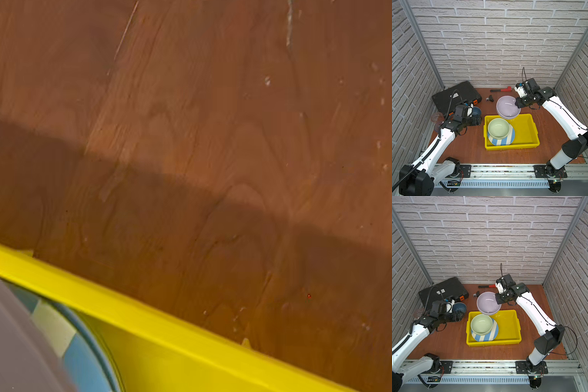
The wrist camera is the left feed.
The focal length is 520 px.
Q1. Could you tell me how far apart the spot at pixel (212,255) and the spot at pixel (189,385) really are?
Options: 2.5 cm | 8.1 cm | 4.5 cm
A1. 8.1 cm

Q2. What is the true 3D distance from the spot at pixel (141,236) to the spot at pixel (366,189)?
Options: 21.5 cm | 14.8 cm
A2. 14.8 cm

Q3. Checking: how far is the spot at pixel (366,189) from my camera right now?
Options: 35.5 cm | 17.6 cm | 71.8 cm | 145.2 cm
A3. 35.5 cm

